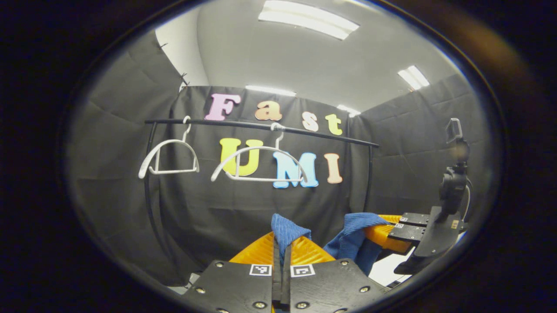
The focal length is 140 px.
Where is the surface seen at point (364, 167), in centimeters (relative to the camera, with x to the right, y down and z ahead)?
(76.3, 8.9, 106.8)

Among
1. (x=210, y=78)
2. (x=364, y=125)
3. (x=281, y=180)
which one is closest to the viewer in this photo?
(x=281, y=180)

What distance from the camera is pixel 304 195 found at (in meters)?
1.015

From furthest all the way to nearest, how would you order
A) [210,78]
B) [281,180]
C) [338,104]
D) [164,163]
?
[338,104], [210,78], [164,163], [281,180]

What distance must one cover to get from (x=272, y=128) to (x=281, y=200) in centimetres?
71.1

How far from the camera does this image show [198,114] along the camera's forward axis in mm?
1004

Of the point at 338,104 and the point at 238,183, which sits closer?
the point at 238,183

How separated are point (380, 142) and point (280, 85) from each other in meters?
2.127

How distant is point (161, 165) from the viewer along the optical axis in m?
0.808

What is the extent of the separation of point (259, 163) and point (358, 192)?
0.863 metres

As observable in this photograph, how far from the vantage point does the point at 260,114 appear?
1.164 meters

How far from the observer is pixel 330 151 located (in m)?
1.153

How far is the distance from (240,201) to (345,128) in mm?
1220

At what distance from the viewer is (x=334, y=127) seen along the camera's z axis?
4.015 feet

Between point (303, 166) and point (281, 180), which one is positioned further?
point (303, 166)

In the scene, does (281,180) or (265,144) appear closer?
(281,180)

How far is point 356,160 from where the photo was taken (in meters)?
1.074

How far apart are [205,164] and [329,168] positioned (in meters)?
0.979

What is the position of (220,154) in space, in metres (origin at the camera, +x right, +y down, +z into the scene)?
(-0.438, -0.036, 0.984)

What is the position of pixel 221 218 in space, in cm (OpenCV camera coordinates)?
(-40.3, 48.4, 84.4)

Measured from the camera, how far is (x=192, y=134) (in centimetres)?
95.7

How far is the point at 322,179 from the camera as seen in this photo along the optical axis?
1075 mm

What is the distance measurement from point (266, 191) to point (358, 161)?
831 millimetres
